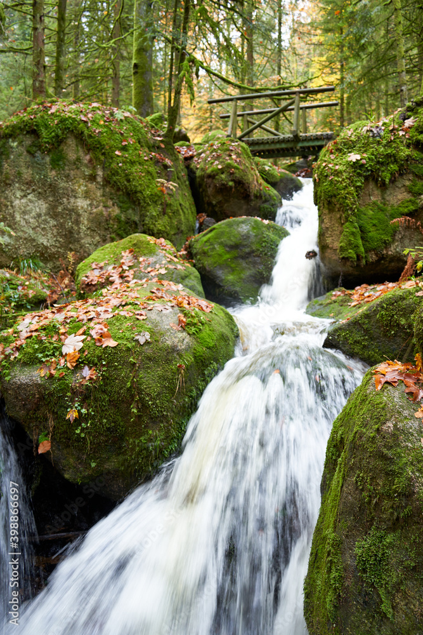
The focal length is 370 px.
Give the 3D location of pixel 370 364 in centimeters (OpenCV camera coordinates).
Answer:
(183, 54, 427)

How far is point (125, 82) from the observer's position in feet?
52.4

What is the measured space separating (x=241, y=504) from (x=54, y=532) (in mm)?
1798

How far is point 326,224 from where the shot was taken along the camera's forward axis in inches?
250

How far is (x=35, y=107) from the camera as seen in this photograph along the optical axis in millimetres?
7133

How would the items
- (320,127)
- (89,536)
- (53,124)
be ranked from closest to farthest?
(89,536), (53,124), (320,127)

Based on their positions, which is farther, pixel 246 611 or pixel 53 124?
pixel 53 124

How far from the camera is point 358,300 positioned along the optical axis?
18.1 ft

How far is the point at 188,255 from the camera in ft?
26.4

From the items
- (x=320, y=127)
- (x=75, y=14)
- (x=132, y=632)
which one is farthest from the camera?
(x=320, y=127)

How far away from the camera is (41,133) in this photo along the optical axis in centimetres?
696

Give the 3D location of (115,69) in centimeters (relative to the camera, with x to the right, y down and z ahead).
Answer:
(-280, -723, 1080)

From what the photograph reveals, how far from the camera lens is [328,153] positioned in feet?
21.6

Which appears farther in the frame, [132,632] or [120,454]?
[120,454]

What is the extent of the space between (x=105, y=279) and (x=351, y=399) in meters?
4.20

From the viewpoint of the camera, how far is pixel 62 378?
3402mm

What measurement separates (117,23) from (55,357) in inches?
480

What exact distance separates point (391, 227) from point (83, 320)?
4912 millimetres

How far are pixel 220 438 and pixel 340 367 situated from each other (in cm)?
156

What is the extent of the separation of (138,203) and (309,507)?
21.0 feet

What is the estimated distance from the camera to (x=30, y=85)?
552 inches

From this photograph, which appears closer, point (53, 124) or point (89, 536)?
point (89, 536)

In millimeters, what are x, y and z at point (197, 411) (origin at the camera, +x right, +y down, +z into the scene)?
(-147, 985, 3893)
